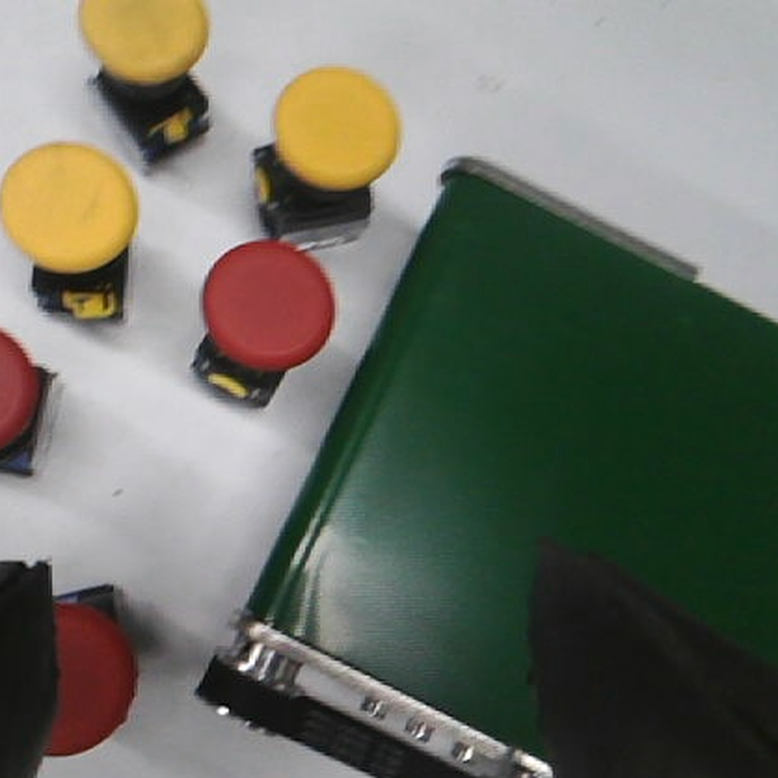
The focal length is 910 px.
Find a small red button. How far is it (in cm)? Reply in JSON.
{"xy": [97, 665], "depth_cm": 23.7}
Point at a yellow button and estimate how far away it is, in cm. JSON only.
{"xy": [69, 200], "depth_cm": 25.6}
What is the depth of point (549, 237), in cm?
27.6
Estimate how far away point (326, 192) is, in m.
0.281
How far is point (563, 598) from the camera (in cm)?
11.5
